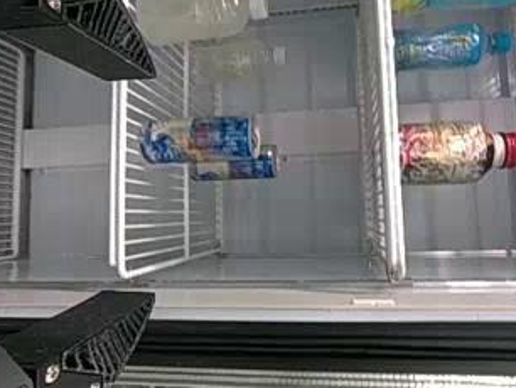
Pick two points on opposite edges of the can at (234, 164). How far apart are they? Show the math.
Physical size: about 13.0 cm
Opposite edges: (194, 167), (279, 161)
Size in the image = sqrt((279 - 194)^2 + (167 - 161)^2) = 85 px
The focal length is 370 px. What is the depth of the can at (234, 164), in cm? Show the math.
Depth = focal length * physical size / size in the image = 370 * 13.0 / 85 = 56.6 cm
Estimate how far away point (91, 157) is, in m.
0.756
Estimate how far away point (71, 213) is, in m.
0.764
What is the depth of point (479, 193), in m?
0.670
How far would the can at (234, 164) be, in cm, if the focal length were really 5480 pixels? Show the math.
Depth = focal length * physical size / size in the image = 5480 * 13.0 / 85 = 838.1 cm
